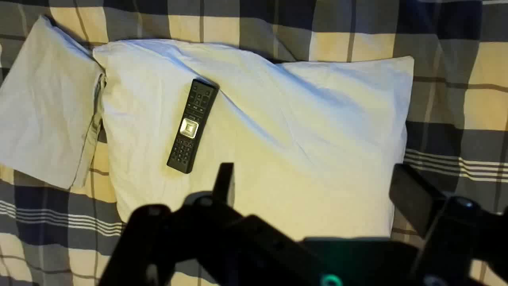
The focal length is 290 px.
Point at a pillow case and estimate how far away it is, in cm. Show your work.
Pixel: (43, 103)
Opposite edges: (34, 177), (67, 33)
Apparent size = sqrt((67 - 34)^2 + (177 - 33)^2) = 148 px
Actual size ≈ 37.8 cm
Distance from the camera = focal length * actual size / apparent size = 290 * 37.8 / 148 = 74.1 cm
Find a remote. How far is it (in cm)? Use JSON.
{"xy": [192, 127], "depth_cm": 56.4}
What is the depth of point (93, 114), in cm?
69.1
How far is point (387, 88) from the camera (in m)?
0.517
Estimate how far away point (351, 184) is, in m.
0.524
